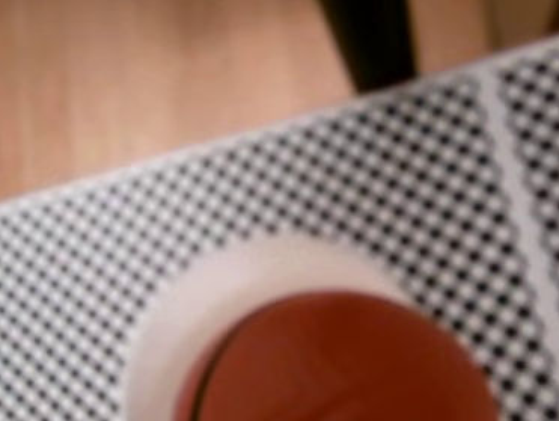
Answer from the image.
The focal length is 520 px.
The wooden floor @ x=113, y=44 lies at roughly 1.01 meters from the camera.
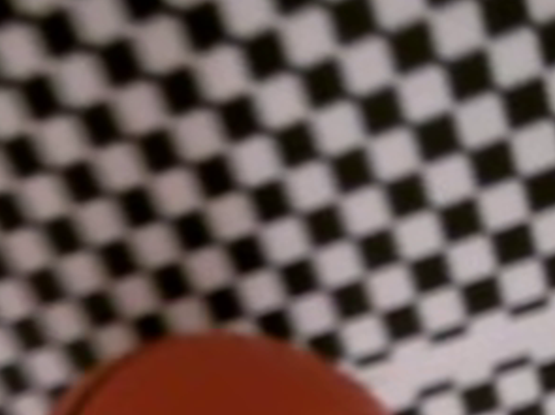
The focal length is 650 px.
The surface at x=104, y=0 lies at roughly 0.10 meters from the camera.
